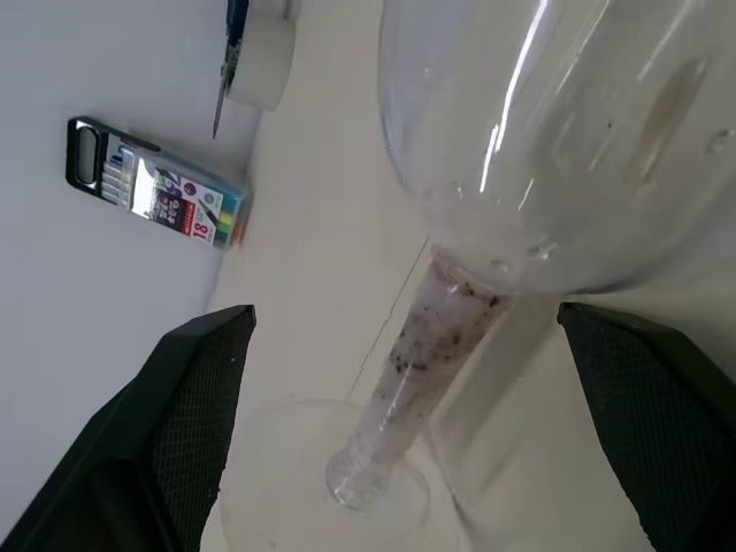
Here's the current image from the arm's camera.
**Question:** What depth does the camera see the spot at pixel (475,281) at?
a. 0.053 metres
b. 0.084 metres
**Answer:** b.

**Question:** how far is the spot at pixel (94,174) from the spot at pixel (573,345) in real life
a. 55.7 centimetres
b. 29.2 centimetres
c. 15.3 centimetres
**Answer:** a.

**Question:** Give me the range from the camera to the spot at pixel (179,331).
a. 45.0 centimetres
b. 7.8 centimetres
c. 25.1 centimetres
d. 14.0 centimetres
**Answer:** b.

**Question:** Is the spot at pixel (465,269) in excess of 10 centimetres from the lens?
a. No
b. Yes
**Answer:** a.

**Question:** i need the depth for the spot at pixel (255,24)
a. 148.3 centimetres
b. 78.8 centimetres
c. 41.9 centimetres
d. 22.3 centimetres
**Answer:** c.

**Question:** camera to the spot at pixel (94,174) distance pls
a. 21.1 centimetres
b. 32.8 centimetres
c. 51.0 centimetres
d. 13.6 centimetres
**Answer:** c.

